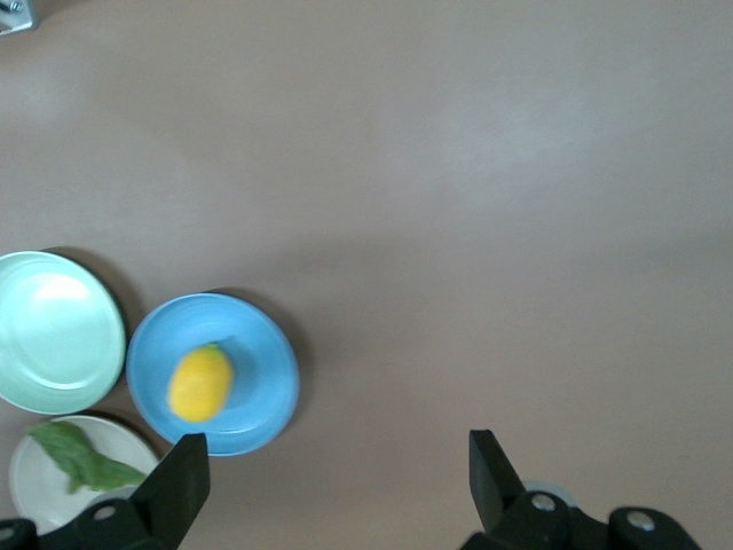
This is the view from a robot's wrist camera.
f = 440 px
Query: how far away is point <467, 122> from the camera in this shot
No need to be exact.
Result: roughly 46 cm
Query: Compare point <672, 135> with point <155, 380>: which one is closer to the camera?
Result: point <672, 135>
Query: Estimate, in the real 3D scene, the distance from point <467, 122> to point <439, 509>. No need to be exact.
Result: roughly 45 cm
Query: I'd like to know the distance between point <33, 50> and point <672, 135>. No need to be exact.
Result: roughly 68 cm
